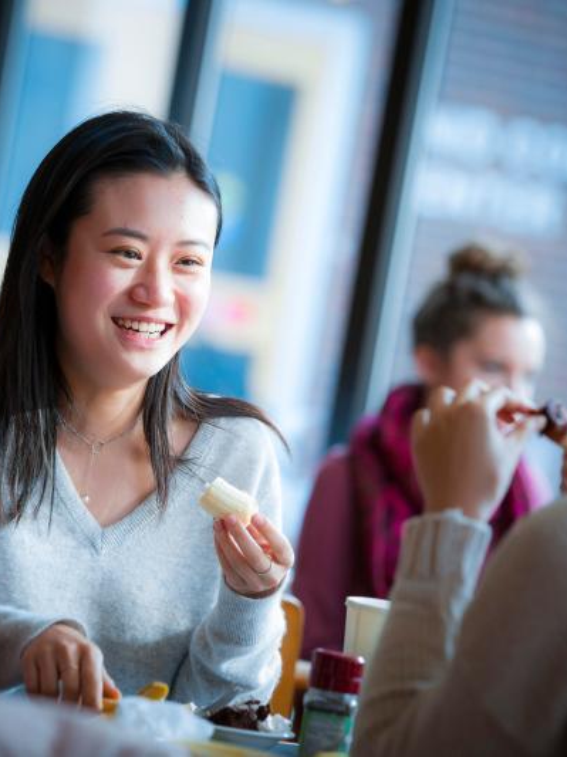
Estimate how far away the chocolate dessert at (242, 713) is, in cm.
310.0
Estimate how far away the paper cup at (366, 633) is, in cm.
318.9
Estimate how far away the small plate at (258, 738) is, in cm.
304.9
